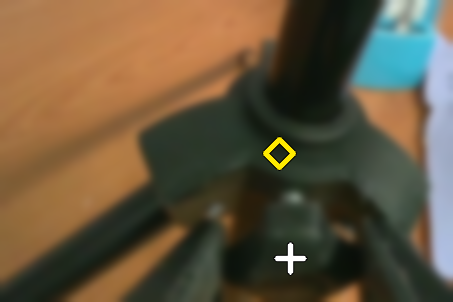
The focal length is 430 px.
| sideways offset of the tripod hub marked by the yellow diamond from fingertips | left 0.003 meters |
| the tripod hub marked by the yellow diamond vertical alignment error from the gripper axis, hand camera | up 0.021 meters |
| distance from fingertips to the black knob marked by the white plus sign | 0.017 meters |
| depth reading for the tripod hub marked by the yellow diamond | 0.090 meters |
